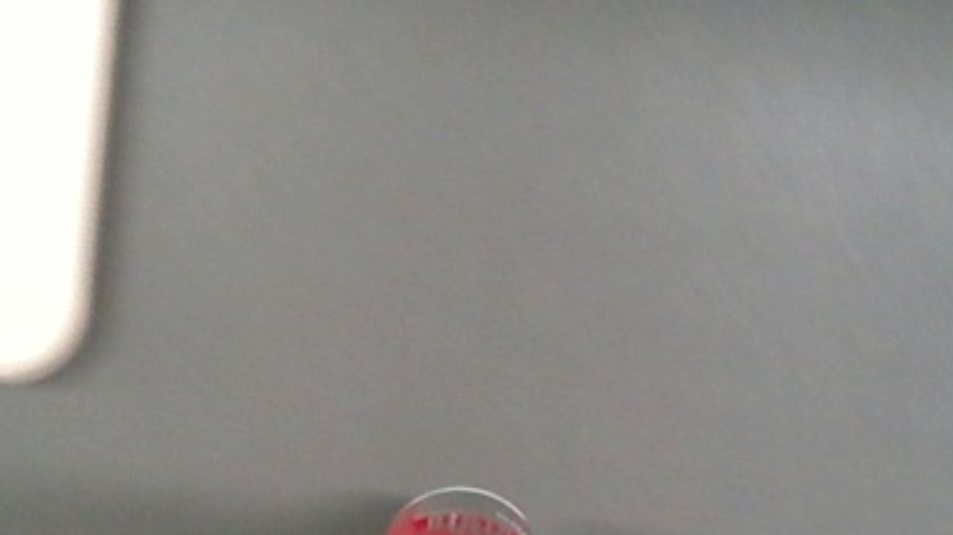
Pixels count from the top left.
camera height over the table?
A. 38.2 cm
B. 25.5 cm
A
